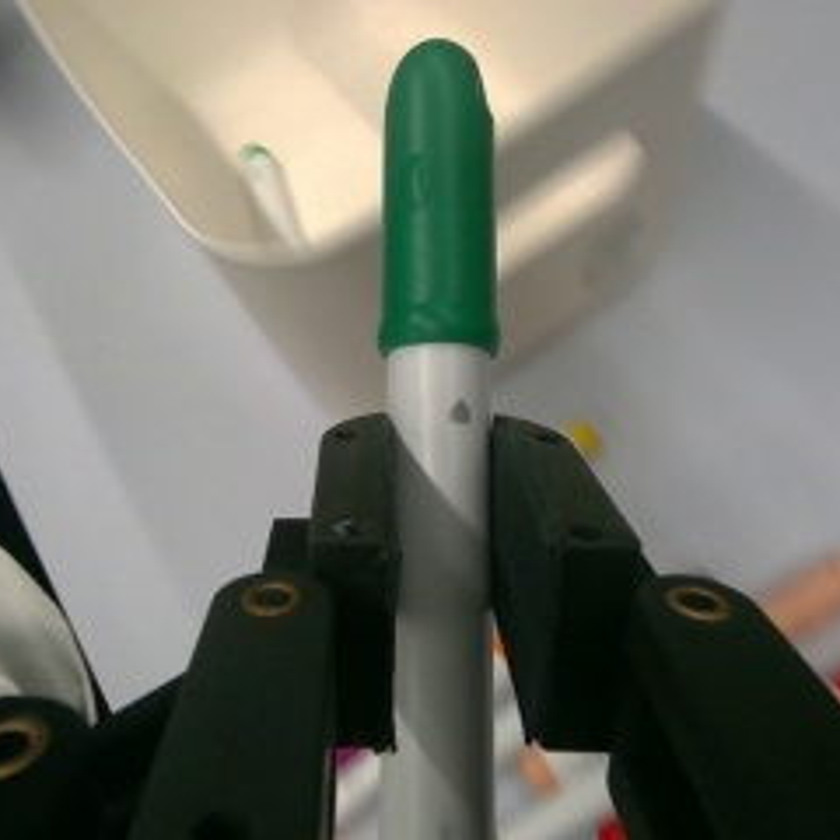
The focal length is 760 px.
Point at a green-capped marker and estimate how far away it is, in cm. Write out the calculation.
Position in the image: (439, 120)
Endpoints: (386, 196), (491, 196)
Span in pixels = 491 - 386 = 105 px
True span ~ 1.5 cm
Distance = focal length * true span / span in pixels = 760 * 1.5 / 105 = 10.9 cm
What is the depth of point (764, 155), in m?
0.340
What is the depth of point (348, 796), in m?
0.261
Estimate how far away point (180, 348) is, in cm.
36.5
